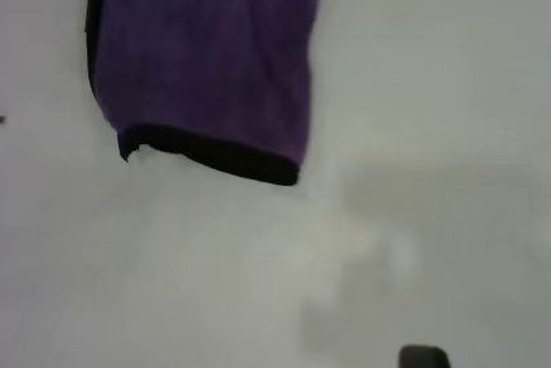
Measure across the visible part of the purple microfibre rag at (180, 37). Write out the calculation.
Physical span ≈ 10.8 cm
Endpoints: (87, 27), (307, 51)
Span in pixels = √((307 − 87)² + (51 − 27)²) = 221 px
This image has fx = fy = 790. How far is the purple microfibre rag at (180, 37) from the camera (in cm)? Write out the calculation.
Depth = focal length × physical span ÷ span in pixels = 790 × 10.8 ÷ 221 = 38.6 cm
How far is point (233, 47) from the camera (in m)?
0.39
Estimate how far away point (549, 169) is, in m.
0.39
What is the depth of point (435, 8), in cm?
40.0
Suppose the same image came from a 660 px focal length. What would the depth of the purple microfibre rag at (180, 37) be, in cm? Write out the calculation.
Depth = focal length × physical span ÷ span in pixels = 660 × 10.8 ÷ 221 = 32.3 cm
